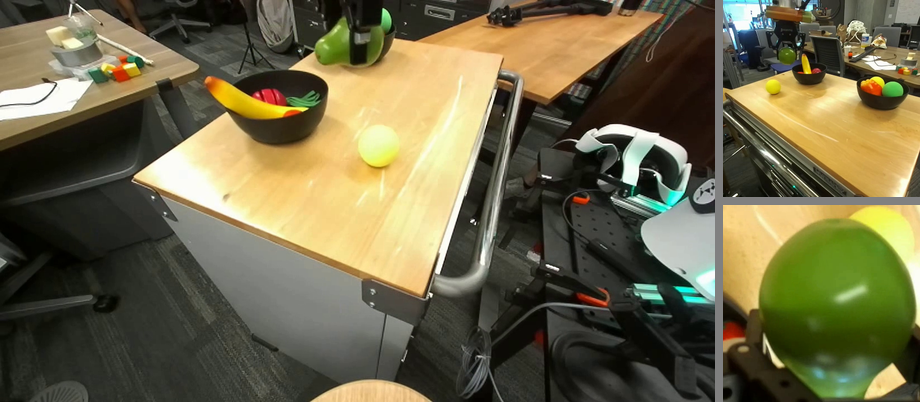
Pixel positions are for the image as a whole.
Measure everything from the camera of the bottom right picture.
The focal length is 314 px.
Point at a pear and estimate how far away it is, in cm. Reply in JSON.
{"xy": [837, 292], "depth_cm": 12.9}
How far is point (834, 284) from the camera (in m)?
0.129
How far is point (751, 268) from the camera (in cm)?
28.4
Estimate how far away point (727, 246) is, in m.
0.272
